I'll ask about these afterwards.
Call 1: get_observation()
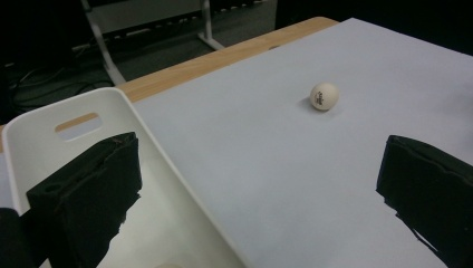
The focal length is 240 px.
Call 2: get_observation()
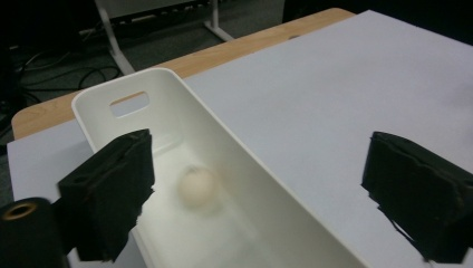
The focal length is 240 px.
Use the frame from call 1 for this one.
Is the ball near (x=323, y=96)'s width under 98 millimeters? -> Yes
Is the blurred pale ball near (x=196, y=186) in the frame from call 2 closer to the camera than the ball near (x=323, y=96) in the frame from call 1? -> Yes
